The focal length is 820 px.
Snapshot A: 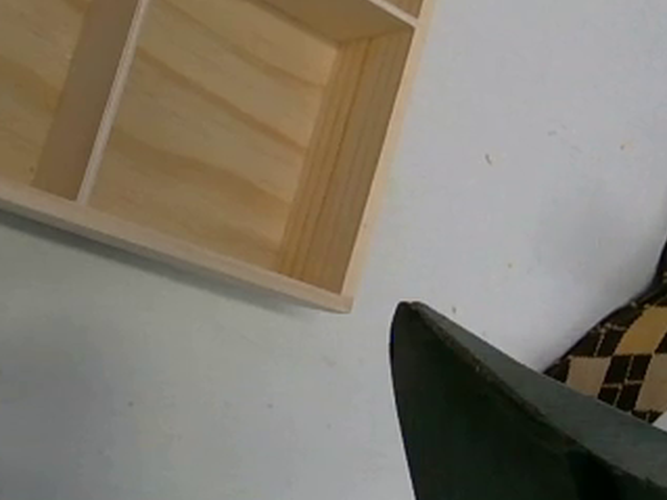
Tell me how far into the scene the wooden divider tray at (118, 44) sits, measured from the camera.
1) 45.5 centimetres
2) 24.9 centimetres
2) 24.9 centimetres

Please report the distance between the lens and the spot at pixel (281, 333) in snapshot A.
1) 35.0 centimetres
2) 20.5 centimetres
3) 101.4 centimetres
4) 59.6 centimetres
1) 35.0 centimetres

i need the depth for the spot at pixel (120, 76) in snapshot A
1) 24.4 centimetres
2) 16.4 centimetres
1) 24.4 centimetres

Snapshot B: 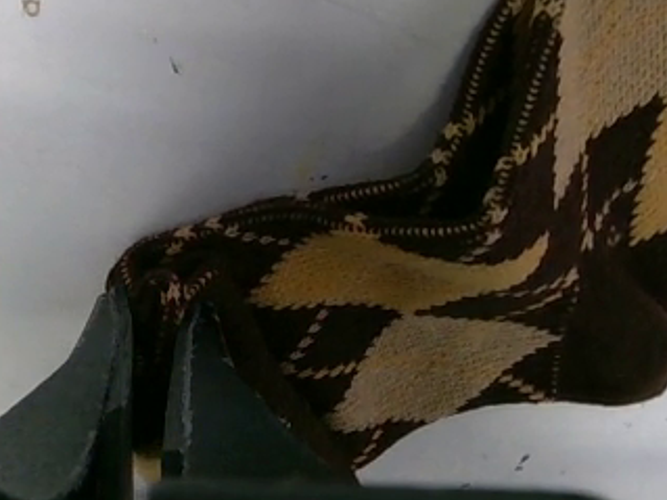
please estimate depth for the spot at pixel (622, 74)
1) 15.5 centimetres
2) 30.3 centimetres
1) 15.5 centimetres

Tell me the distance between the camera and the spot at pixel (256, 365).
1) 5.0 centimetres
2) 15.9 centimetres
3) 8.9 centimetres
2) 15.9 centimetres

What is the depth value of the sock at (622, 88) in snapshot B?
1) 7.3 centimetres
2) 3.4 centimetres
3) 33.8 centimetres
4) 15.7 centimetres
4) 15.7 centimetres

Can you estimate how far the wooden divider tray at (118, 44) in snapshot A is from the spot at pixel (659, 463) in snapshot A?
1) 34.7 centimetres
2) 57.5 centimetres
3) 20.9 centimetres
3) 20.9 centimetres

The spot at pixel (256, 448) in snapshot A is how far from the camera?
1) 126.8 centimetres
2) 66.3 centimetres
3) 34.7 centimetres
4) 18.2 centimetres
3) 34.7 centimetres

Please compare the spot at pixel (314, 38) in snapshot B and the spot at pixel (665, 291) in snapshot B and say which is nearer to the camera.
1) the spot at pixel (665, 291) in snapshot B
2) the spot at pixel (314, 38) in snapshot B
2) the spot at pixel (314, 38) in snapshot B

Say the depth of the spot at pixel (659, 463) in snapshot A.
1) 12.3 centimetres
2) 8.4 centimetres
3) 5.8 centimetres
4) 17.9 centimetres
2) 8.4 centimetres

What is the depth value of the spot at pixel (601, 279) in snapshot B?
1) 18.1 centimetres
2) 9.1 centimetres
1) 18.1 centimetres

